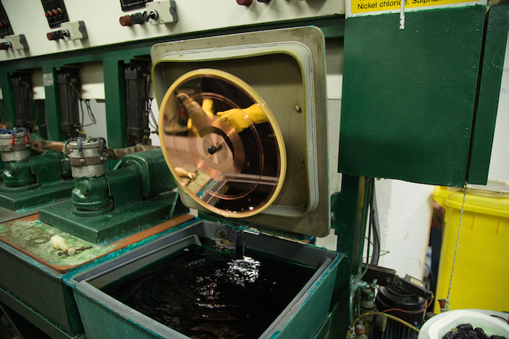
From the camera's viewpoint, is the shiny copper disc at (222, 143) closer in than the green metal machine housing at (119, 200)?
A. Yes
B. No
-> A.
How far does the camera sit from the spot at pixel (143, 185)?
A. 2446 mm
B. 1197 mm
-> B.
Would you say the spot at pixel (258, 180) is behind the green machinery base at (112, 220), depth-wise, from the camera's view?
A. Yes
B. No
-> B.
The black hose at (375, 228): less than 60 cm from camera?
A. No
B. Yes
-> A.
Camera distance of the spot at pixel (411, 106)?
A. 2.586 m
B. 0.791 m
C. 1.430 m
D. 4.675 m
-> B.
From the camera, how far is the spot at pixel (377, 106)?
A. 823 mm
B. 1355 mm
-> A.
